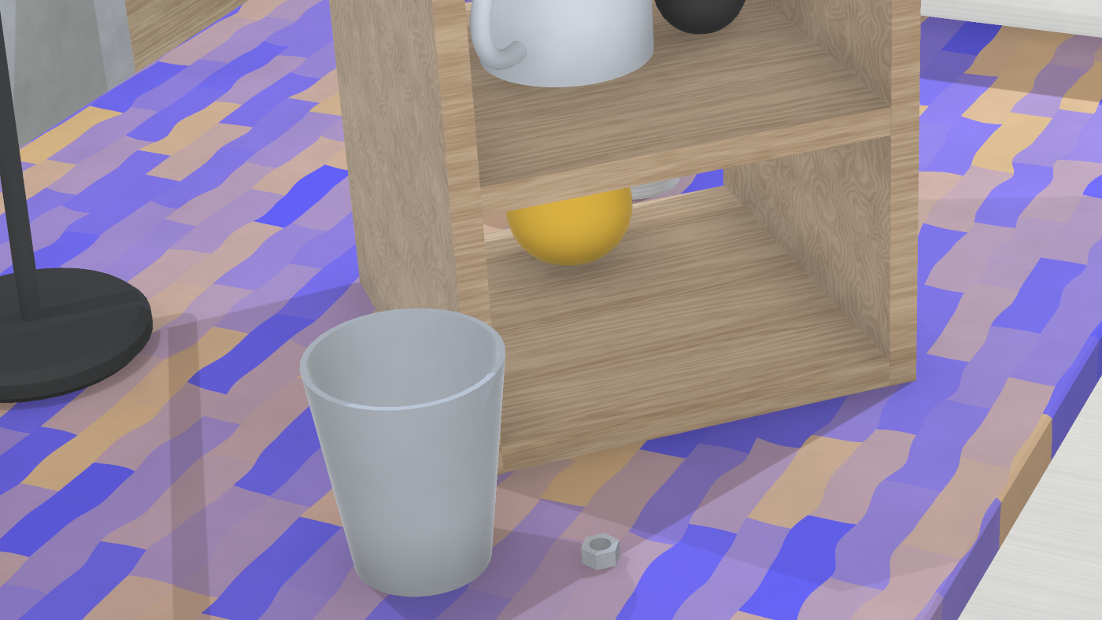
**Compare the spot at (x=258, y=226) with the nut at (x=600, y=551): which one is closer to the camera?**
the nut at (x=600, y=551)

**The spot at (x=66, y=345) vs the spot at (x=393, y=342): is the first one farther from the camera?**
yes

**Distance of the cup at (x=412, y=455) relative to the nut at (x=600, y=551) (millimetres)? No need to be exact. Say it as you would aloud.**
one hundred eleven millimetres

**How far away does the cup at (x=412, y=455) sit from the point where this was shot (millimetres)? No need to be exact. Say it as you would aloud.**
one thousand sixty-eight millimetres

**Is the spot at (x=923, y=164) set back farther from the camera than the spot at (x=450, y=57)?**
yes

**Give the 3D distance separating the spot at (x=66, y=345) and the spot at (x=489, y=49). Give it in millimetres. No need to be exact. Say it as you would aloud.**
two hundred ninety-four millimetres

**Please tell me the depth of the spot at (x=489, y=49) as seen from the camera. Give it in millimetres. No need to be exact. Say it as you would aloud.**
one thousand one hundred ninety-two millimetres

